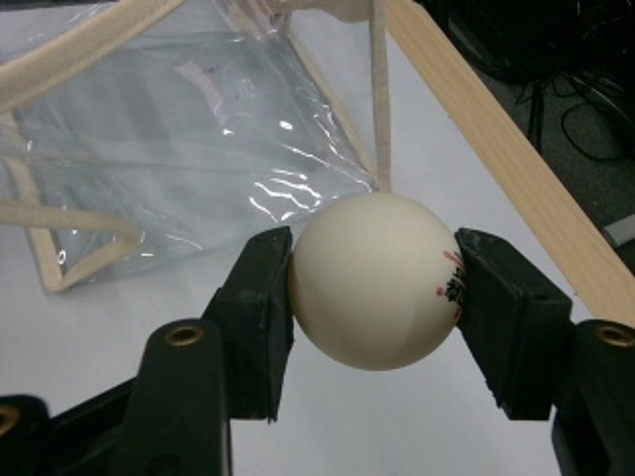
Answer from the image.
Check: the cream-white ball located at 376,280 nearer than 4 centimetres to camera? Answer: no
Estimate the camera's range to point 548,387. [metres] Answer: about 0.073 metres
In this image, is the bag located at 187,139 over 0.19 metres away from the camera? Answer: yes
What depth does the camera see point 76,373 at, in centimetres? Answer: about 25.1 centimetres
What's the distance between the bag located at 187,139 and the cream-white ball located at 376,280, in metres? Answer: about 0.295 metres
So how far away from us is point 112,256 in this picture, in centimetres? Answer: about 25.2 centimetres
